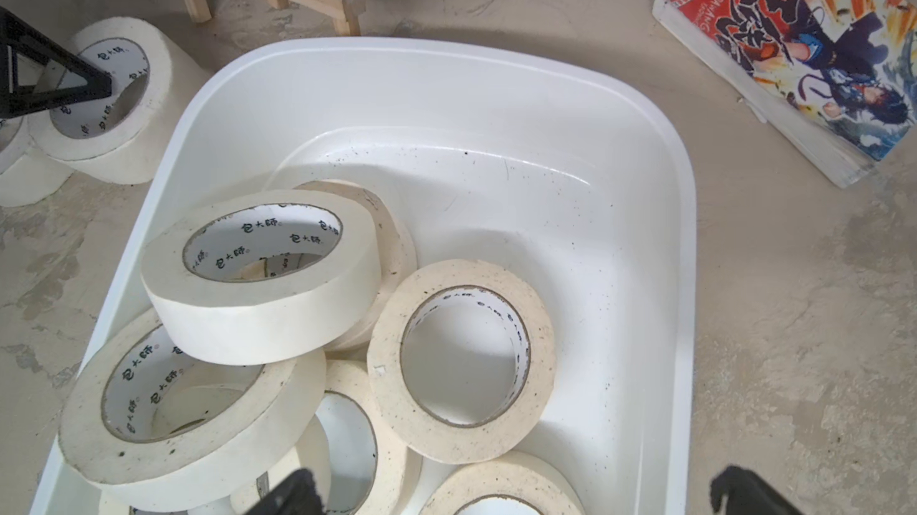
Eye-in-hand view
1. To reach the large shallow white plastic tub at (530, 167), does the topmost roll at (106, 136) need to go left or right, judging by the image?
Right.
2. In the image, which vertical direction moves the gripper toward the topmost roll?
Up.
